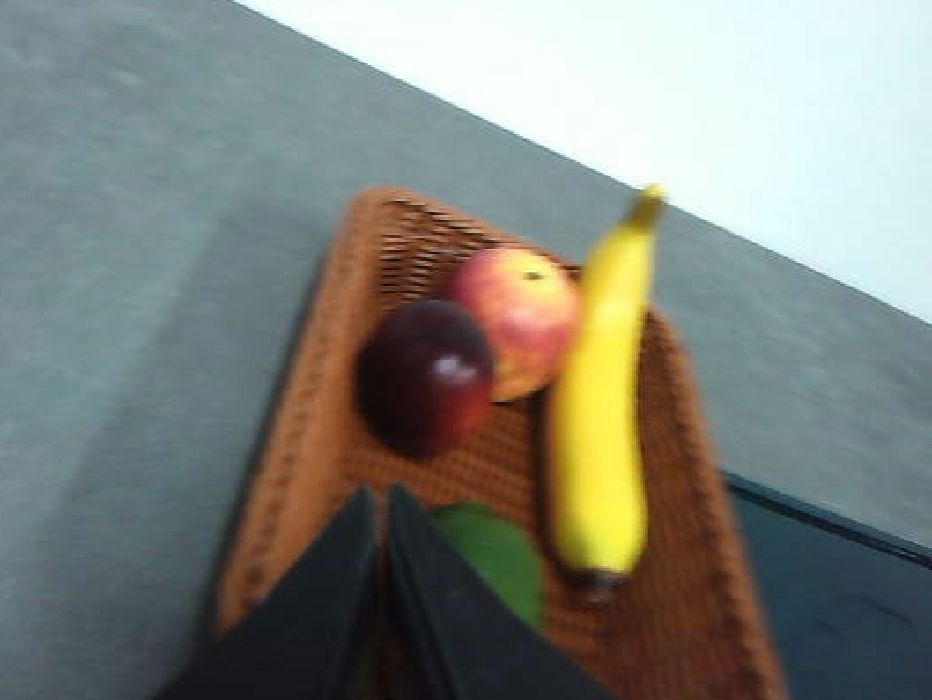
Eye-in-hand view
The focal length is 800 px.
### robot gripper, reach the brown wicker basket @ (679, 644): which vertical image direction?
down

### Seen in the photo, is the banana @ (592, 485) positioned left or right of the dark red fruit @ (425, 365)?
right

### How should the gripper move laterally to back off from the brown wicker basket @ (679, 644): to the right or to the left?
left

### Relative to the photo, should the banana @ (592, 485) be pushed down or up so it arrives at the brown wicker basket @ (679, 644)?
down

